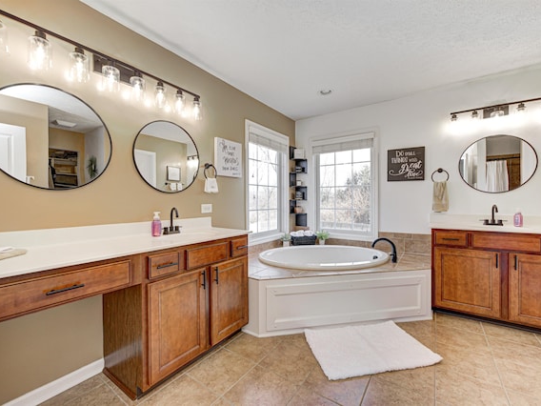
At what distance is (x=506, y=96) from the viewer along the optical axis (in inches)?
106

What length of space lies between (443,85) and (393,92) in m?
0.52

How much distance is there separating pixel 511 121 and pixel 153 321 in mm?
3810

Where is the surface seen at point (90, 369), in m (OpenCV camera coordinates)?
(-1.22, 1.13, 1.70)

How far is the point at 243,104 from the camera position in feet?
9.88

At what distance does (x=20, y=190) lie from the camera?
55.8 inches

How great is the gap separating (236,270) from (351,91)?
249cm

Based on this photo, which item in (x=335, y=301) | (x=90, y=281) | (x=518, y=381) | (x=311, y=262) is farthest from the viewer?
(x=311, y=262)

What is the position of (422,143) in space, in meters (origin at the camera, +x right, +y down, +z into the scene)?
(1.89, -0.74, 3.13)

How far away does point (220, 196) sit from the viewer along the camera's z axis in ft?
8.82

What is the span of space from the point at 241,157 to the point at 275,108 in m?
1.11

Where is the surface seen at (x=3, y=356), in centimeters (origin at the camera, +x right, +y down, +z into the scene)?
(-145, 83, 136)

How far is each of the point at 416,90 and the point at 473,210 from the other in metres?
1.55

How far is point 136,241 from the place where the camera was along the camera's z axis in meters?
1.70

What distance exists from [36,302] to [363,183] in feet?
11.6

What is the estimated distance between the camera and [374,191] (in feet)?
11.3

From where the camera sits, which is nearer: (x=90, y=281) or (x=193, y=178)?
(x=90, y=281)

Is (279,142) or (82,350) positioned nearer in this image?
(82,350)

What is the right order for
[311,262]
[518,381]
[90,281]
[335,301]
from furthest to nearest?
1. [311,262]
2. [335,301]
3. [518,381]
4. [90,281]

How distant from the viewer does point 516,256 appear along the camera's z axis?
2.27 meters

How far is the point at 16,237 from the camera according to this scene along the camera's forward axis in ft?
4.58

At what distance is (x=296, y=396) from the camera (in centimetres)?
153
